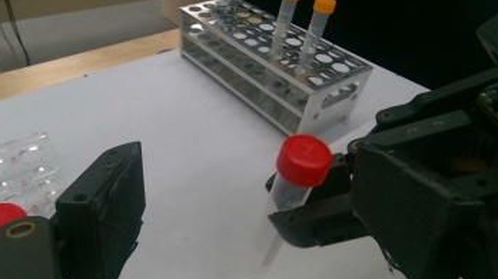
- Hey, quick question: would the red cap located at <305, 155> be narrow enough for the gripper if the fingers open to 0.8 cm? Answer yes or no.
- no
- Does the orange cap located at <324, 5> need to move down or up in the image so that it reaches the red cap located at <305, 155>?
- down
- Quick one: is the red cap located at <305, 155> closer to the lens than the orange cap located at <324, 5>, or farther?
- closer
